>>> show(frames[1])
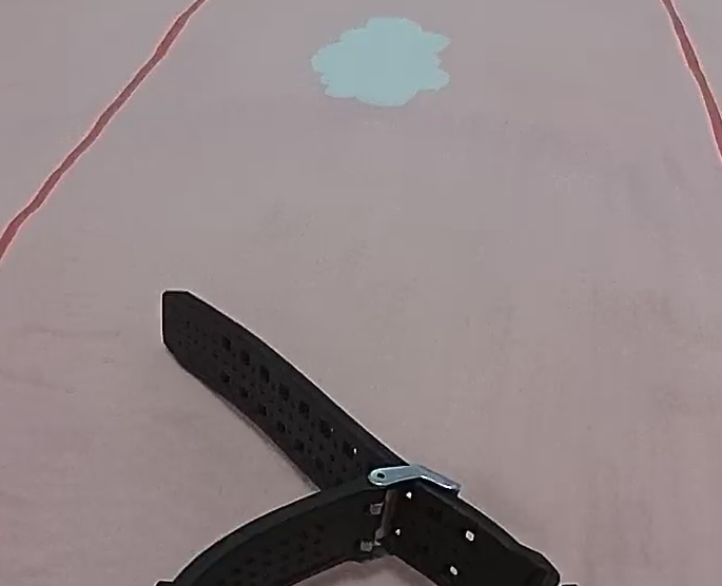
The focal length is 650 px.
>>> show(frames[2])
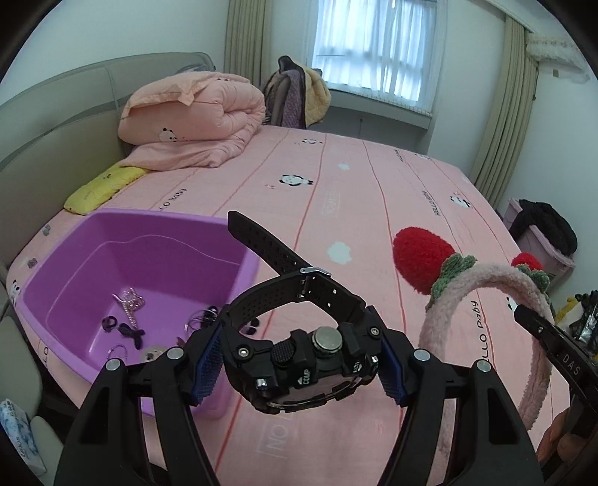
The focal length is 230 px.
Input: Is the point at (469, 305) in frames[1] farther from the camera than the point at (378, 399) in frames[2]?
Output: no
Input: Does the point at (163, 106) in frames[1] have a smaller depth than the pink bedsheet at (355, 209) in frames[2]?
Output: yes
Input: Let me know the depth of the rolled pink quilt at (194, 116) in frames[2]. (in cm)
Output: 75 cm
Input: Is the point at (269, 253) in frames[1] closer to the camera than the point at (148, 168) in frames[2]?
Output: yes
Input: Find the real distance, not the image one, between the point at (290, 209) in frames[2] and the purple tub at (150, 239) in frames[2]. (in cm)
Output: 43 cm
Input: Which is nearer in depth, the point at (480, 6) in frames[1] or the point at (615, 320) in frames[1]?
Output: the point at (615, 320) in frames[1]
